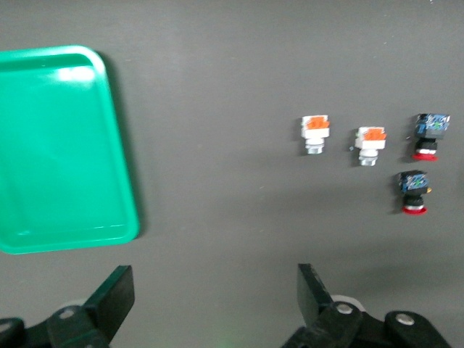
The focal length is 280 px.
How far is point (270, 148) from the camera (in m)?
0.487
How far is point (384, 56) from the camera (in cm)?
44.7
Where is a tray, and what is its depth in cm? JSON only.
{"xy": [67, 199], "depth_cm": 50.6}
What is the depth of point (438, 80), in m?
0.458
